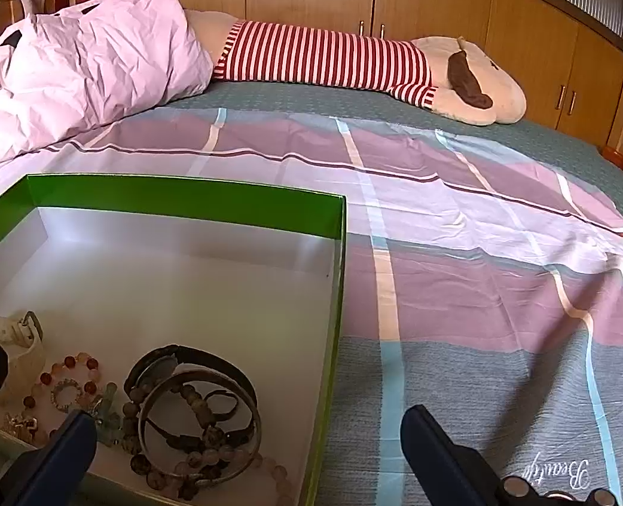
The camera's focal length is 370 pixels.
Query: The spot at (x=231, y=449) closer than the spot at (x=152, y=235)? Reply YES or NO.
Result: YES
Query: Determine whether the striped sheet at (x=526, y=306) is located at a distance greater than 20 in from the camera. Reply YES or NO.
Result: NO
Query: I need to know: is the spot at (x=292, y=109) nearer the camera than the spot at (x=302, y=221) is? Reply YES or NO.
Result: NO
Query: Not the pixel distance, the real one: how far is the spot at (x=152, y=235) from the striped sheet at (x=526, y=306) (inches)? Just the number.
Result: 13.0
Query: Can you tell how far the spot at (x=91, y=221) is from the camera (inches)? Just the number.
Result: 10.8
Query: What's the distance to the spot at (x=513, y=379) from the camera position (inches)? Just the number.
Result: 9.1
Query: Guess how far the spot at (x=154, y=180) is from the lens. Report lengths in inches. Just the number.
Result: 9.8
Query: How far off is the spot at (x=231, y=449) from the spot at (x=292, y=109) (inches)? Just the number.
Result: 25.0
